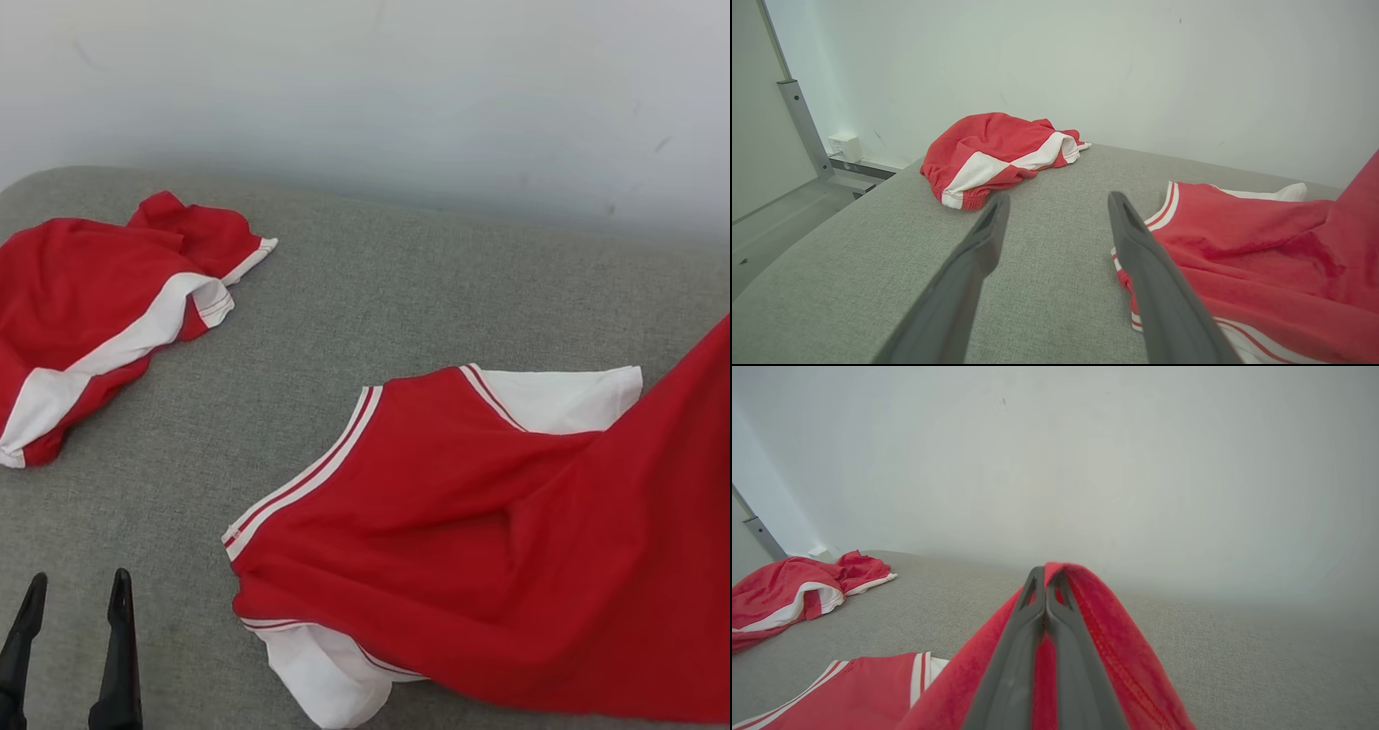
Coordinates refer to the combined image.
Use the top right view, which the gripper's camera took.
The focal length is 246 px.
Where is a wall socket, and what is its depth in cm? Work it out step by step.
Position in the image: (846, 143)
Edge pixels: (841, 132), (851, 162)
Size in the image = sqrt((851 - 841)**2 + (162 - 132)**2) = 32 px
True size ~ 10.4 cm
Distance from the camera = focal length * true size / size in the image = 246 * 10.4 / 32 = 80.0 cm
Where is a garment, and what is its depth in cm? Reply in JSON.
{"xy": [1263, 263], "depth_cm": 22.5}
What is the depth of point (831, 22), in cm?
66.6
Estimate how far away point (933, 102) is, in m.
0.717
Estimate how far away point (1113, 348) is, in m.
0.182
